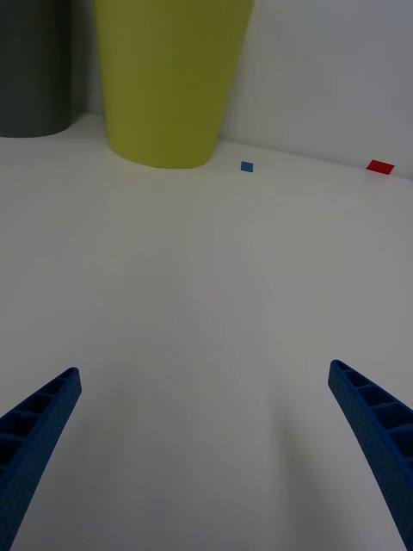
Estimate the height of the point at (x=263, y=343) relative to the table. Its height is 0.0 cm.
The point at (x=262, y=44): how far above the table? It's 15.0 cm up.
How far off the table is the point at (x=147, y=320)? It's 0.0 cm up.
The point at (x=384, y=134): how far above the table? Its height is 6.3 cm.
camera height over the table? It's 18.7 cm up.
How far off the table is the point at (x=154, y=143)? Its height is 3.2 cm.
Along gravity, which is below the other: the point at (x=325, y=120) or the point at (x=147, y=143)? It's the point at (x=147, y=143).
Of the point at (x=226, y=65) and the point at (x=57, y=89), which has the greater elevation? It's the point at (x=226, y=65).
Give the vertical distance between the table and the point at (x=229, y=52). It's 14.4 cm up.
